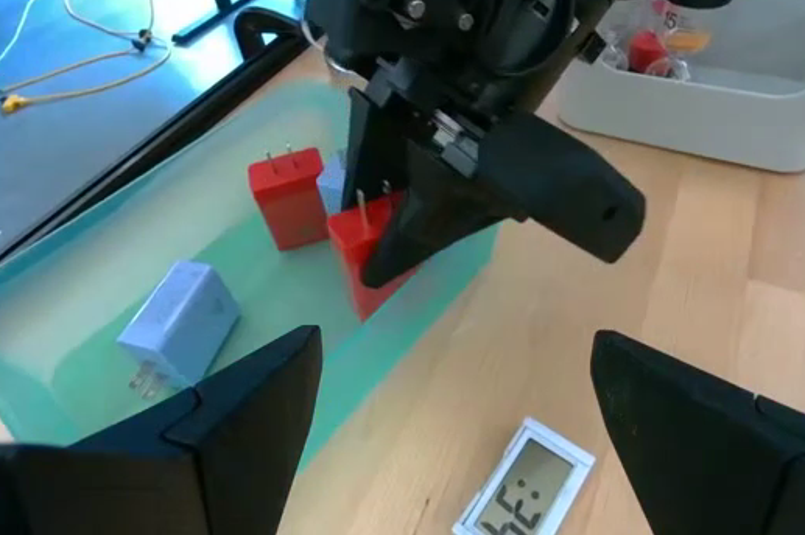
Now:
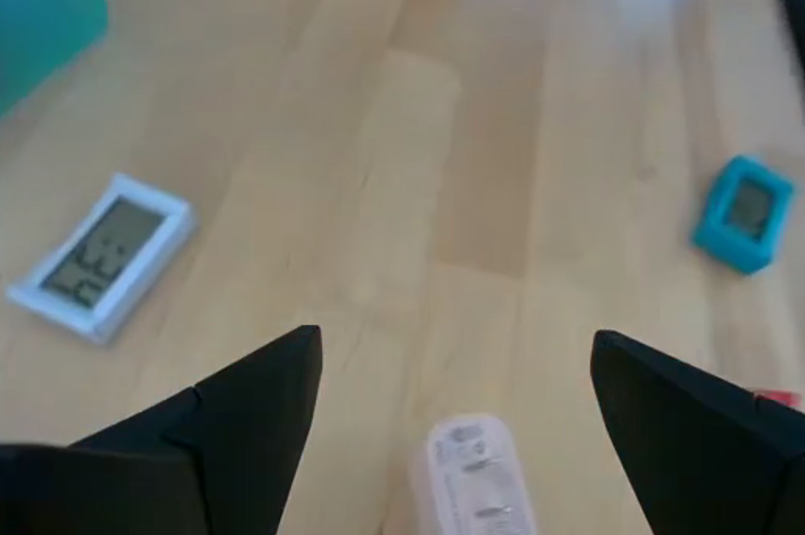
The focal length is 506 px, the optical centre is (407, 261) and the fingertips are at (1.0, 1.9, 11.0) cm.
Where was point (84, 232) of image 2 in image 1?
[504, 473]
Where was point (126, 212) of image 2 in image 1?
[537, 455]
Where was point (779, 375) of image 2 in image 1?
out of view
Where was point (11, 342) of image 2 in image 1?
out of view
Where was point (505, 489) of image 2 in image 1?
out of view
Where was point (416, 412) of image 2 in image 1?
out of view
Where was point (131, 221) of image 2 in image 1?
[543, 465]
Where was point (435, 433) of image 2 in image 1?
out of view
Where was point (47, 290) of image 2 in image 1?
[479, 528]
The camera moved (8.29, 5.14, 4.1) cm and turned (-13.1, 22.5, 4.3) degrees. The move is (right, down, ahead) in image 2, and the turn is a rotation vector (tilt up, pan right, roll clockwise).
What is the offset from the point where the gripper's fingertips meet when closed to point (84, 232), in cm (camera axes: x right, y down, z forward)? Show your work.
In image 1: (504, 473)
Lens distortion: small
With the camera's turn undone = (504, 473) rotated by (13.1, -22.5, -4.3) degrees = (313, 346)
Disparity in x = 313 - 84 = 229 px
Pixels from centre = 313 - 407 = -94 px
Depth = (focal length × move right - pixels from centre × move ahead) / disparity = (506 × 8.29 - (-94) × 4.1) / 229 = (4194.74 - (-385.4)) / 229 = 4580.14 / 229 = 20.0 cm
Right of the camera = (x - centre x) × depth / focal length = (84 - 407) × 20.0 / 506 = -12.8 cm
Down from the camera = (y - centre y) × depth / focal length = (232 - 261) × 20.0 / 506 = -1.1 cm
Offset = (right, down, depth) - fingertips = (-12.8, -1.1, 20.0) - (1.0, 1.9, 11.0) = (-13.8, -3.0, 9.0) cm
Between the fingers? no
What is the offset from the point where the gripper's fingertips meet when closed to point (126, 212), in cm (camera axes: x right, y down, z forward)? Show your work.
In image 1: (537, 455)
Lens distortion: small
With the camera's turn undone = (537, 455) rotated by (13.1, -22.5, -4.3) degrees = (342, 325)
Disparity in x = 342 - 126 = 216 px
Pixels from centre = 342 - 407 = -65 px
Depth = (focal length × move right - pixels from centre × move ahead) / disparity = (506 × 8.29 - (-65) × 4.1) / 216 = (4194.74 - (-266.5)) / 216 = 4461.24 / 216 = 20.7 cm
Right of the camera ≈ -11.7 cm
Down from the camera ≈ -2.0 cm
Offset = (right, down, depth) - fingertips = (-11.7, -2.0, 20.7) - (1.0, 1.9, 11.0) = (-12.7, -3.9, 9.7) cm
Between the fingers? no
